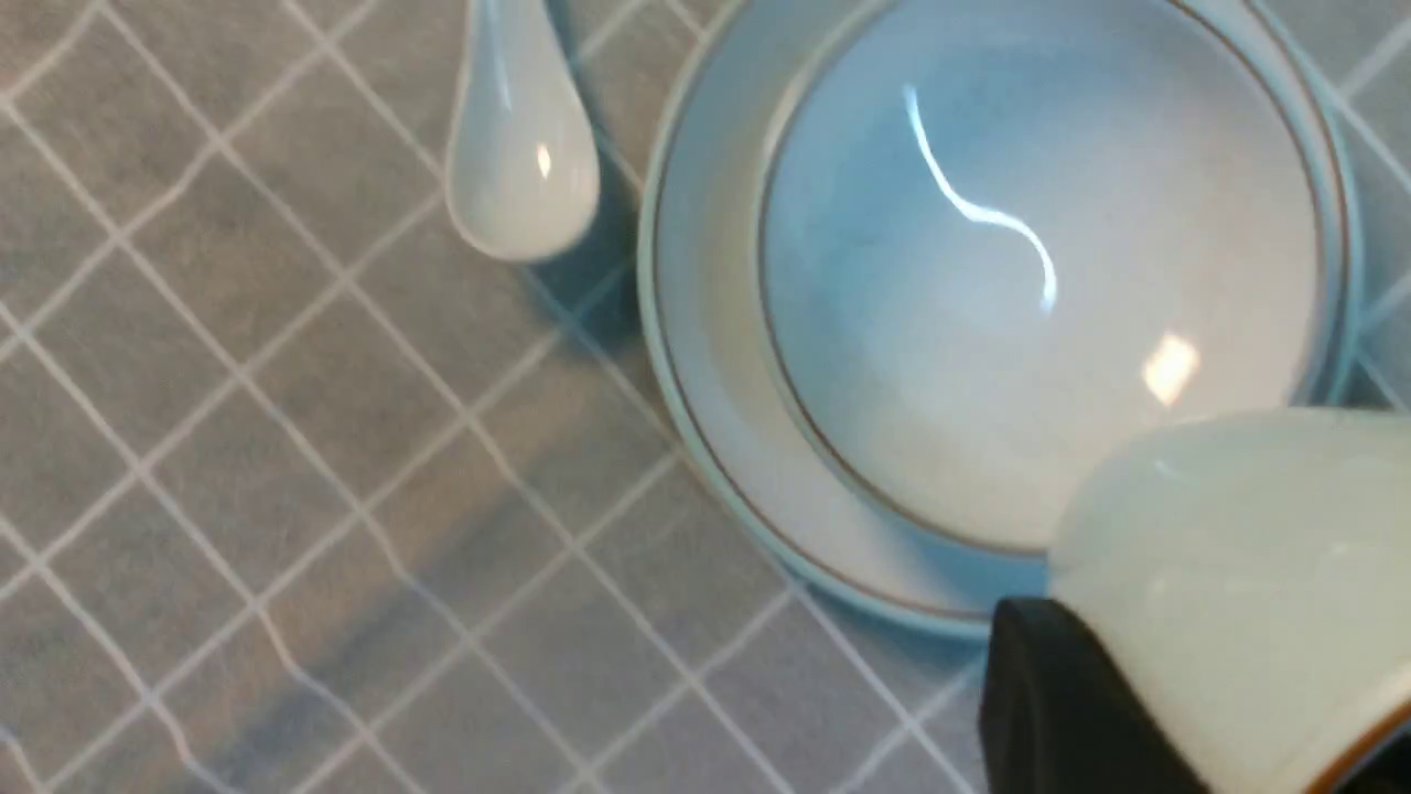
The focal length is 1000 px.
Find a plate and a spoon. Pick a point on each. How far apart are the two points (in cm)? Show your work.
Plate: pixel (1051, 271), depth ~ 26.4 cm
Spoon: pixel (521, 156), depth ~ 26.7 cm
Gap in the image plane ~ 14.4 cm
Depth gap = 26.7 - 26.4 = 0.3 cm
Distance = sqrt(gap in the image plane**2 + depth gap**2) = sqrt(14.4**2 + 0.3**2) = 14.4 cm
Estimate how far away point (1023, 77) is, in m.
0.257
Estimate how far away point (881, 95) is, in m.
0.259
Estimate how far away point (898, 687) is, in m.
0.278
